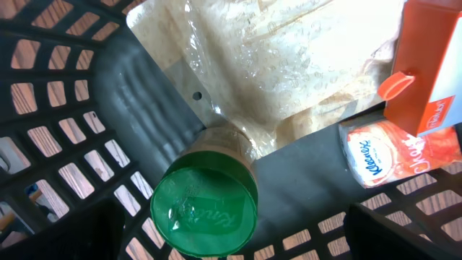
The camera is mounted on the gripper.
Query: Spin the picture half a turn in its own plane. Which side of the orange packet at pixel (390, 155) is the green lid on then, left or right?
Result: right
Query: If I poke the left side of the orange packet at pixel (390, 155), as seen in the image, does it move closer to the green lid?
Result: no
